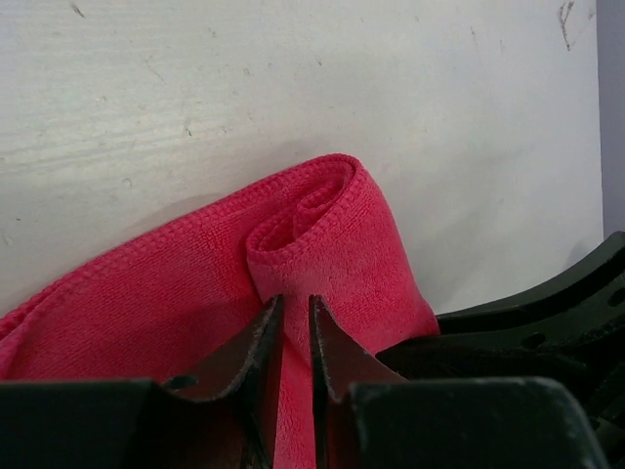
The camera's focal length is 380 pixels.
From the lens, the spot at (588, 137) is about 434 millimeters away.
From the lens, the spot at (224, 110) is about 167 millimeters away.
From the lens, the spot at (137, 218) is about 148 millimeters away.
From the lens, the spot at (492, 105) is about 303 millimeters away.
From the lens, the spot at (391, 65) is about 229 millimeters away.
